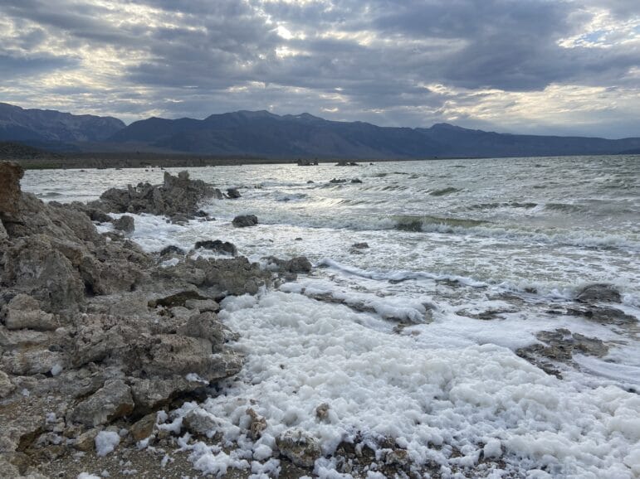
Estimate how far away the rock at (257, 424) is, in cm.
450.4
